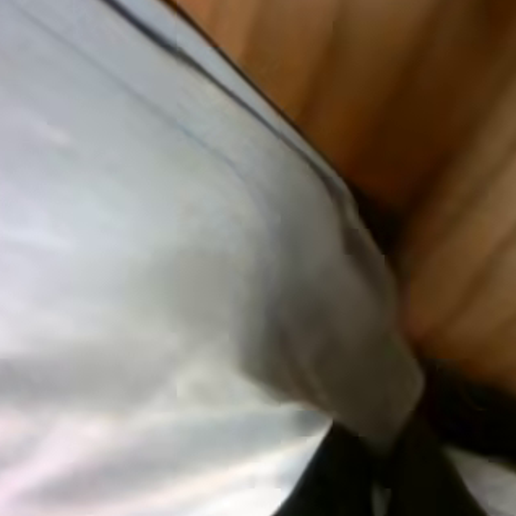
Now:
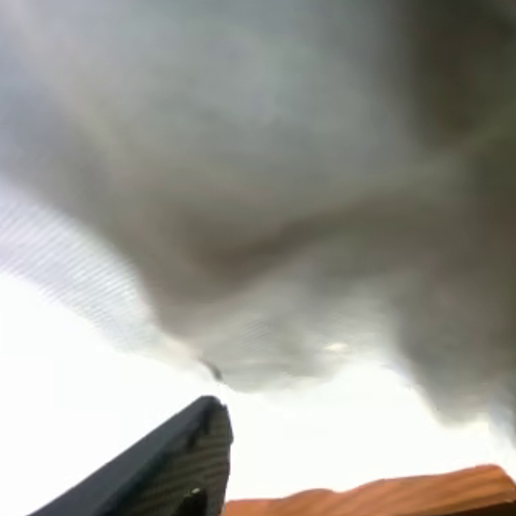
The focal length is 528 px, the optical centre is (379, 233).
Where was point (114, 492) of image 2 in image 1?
on the gripper
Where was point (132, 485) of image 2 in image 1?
on the gripper
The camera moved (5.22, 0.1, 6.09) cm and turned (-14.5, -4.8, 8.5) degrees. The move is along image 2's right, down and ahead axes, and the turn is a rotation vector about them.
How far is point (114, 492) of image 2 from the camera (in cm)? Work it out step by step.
Match in image 1: it moves with the camera, so can't triangulate
Depth ≈ 6.0 cm
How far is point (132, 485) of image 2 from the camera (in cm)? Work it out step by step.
Match in image 1: it moves with the camera, so can't triangulate
Depth ≈ 6.1 cm
